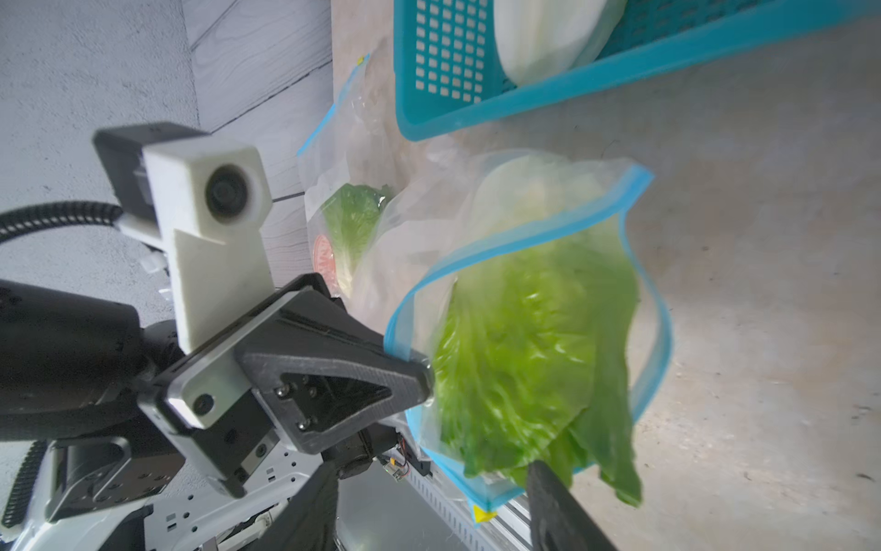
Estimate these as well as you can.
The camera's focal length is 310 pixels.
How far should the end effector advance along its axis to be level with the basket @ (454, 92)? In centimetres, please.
About 30.7 cm along the axis.
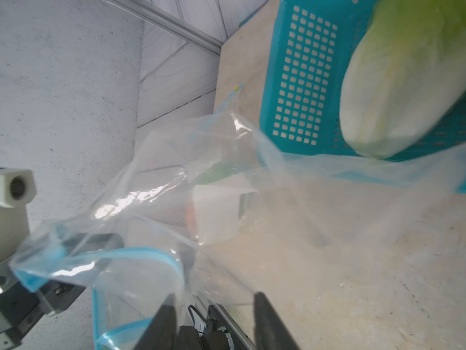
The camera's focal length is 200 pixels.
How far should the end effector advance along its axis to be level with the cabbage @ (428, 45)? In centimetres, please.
About 11.0 cm along the axis.
